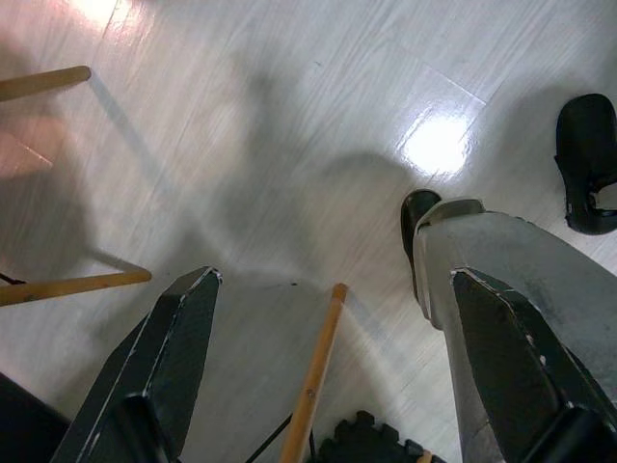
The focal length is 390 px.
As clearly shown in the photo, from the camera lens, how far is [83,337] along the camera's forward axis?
2.663ft

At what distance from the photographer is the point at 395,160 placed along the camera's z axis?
612 mm

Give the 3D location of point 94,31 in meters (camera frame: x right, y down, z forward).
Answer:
(-0.341, -0.313, 0.610)

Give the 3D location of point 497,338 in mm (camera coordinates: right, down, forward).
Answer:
(41, 24, 87)

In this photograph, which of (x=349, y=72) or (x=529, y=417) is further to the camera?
(x=349, y=72)

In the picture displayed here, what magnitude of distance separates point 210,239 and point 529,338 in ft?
2.130

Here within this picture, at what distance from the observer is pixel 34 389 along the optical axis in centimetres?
88.7

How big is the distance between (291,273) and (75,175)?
425 mm

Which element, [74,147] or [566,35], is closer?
[566,35]

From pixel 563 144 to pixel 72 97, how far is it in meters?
0.766

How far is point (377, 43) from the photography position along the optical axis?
1.872 ft

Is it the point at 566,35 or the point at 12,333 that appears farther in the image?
the point at 12,333

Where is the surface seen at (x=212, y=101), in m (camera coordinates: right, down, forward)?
(-0.157, -0.203, 0.612)

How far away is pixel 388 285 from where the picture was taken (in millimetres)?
653

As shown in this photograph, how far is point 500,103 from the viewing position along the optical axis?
0.564m

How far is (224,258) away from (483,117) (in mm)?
474

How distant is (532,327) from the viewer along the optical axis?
0.079m

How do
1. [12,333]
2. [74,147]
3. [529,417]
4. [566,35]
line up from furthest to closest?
1. [12,333]
2. [74,147]
3. [566,35]
4. [529,417]

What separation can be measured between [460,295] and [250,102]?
1.845 feet

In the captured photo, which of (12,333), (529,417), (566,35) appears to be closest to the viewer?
(529,417)

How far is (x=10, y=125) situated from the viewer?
2.304 ft

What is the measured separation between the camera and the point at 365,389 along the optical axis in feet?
2.333

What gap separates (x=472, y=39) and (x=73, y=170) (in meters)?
0.685
